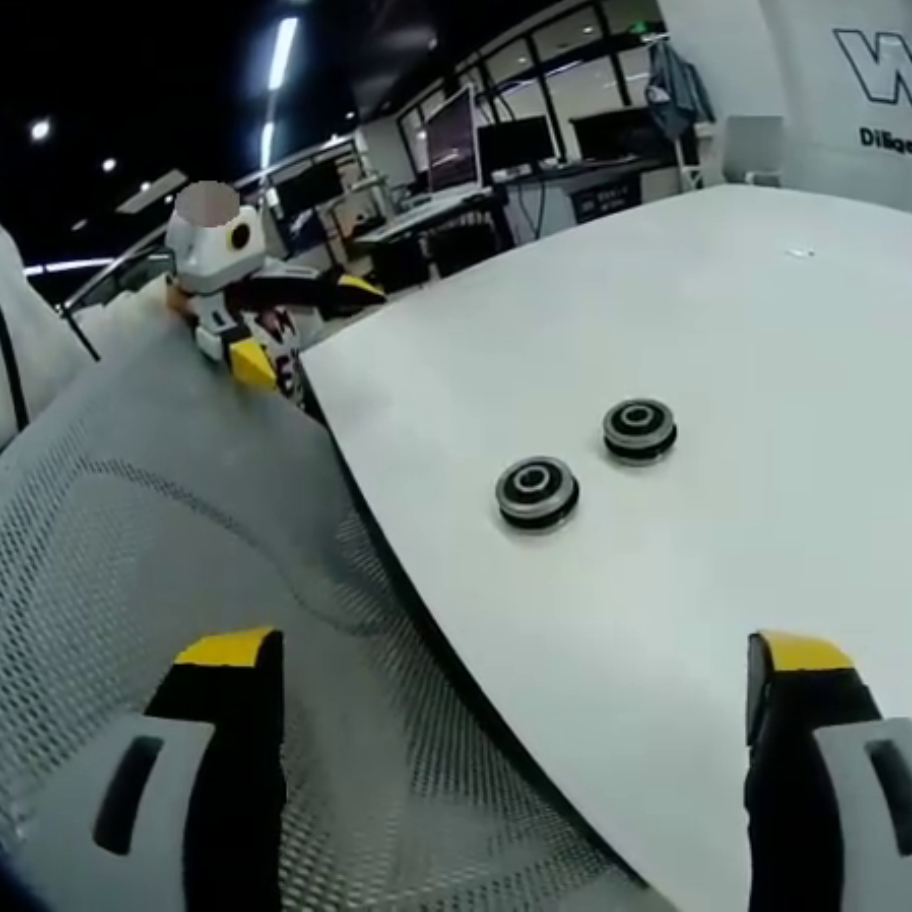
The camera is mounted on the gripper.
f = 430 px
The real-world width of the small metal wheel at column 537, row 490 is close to 4.2 centimetres.
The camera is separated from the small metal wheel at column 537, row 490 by 21.6 centimetres.
